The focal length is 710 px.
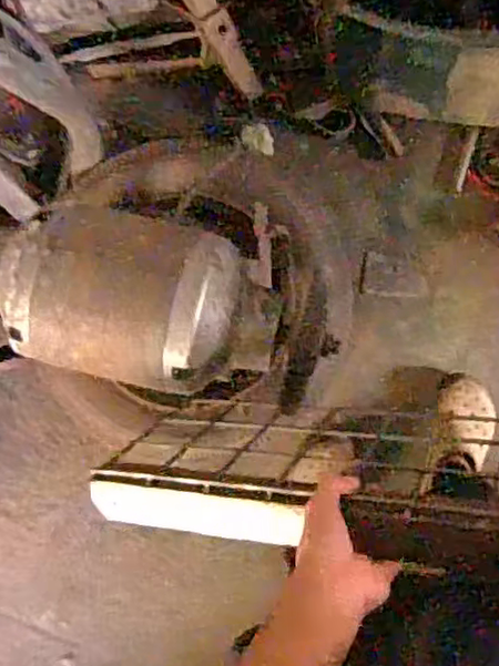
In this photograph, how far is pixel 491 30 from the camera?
1111mm

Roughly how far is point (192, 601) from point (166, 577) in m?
0.065

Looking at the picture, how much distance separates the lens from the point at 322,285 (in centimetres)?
117.2

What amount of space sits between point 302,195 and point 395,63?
10.61 inches

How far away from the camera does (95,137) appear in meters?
1.129

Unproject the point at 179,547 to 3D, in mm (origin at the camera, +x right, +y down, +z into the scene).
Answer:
(-119, 381, 1273)

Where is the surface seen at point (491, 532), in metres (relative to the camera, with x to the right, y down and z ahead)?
(0.177, 0.145, 0.503)

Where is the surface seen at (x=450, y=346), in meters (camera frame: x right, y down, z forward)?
(0.356, 0.024, 1.221)

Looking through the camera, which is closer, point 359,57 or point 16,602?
point 359,57

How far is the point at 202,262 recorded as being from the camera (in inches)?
25.06

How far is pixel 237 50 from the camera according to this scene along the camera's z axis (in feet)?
3.841

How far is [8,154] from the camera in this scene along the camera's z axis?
1.172 meters

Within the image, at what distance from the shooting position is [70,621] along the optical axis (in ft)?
4.304

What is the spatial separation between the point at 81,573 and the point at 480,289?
87.0cm

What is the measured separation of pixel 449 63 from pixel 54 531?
104.7 centimetres

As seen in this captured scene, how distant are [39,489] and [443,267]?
0.812 m

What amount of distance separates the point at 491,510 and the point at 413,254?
30.12 inches

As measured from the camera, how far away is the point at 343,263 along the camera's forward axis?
118.8 centimetres

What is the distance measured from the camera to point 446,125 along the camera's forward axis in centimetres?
117.5

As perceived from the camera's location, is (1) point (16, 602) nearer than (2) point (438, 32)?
No
